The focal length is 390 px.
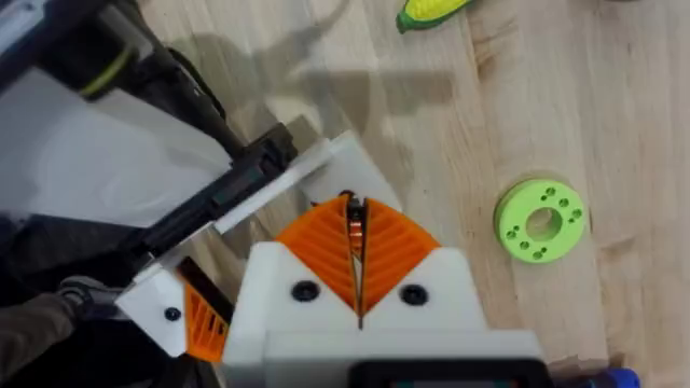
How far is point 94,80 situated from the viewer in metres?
0.096

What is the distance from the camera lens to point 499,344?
0.336 feet

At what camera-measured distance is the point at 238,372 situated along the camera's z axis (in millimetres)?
103

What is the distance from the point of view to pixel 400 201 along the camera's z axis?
0.410 m

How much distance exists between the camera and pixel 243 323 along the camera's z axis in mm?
113

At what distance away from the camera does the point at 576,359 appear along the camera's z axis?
46.6 cm

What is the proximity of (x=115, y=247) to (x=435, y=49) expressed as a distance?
1.339 meters

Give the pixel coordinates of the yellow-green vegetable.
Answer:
[432,11]

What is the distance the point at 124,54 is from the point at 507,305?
45.0 centimetres

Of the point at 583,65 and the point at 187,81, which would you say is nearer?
the point at 187,81

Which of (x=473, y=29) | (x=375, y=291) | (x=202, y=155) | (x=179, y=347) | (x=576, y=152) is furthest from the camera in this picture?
(x=576, y=152)

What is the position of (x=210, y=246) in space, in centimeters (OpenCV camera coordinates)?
(-14.6, 6.2, 41.5)

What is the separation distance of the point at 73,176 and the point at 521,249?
38.8 cm

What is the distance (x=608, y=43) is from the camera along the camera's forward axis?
1.238 feet

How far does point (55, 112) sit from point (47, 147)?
0.015 meters

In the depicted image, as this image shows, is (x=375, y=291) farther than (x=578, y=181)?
No

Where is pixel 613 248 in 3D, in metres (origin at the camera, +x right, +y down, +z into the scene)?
(0.289, 0.066, 0.432)

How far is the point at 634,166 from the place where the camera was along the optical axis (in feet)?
1.341
